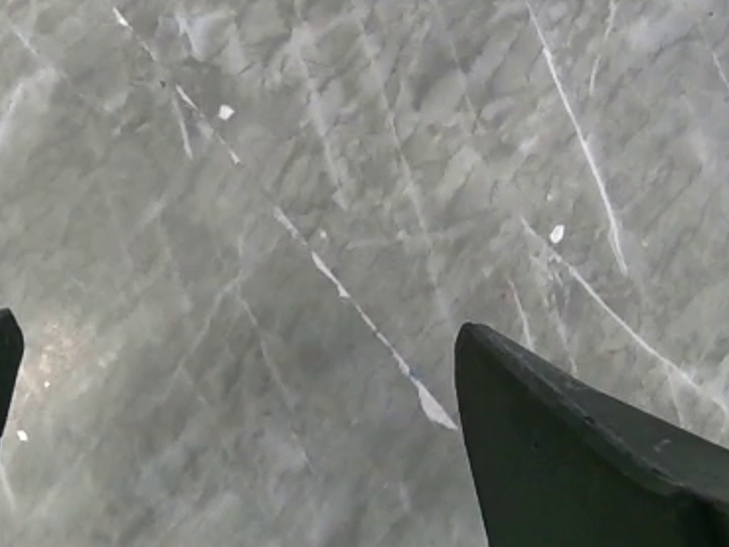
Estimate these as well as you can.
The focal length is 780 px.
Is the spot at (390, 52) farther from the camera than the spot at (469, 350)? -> yep
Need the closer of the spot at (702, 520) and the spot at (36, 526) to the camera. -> The closer one is the spot at (702, 520).
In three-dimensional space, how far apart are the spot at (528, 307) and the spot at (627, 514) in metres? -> My estimate is 0.234m.
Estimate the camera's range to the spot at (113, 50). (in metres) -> I'd estimate 0.291m.
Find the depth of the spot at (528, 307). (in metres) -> Maybe 0.319m.
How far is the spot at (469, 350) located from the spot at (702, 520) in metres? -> Straight line: 0.073m.
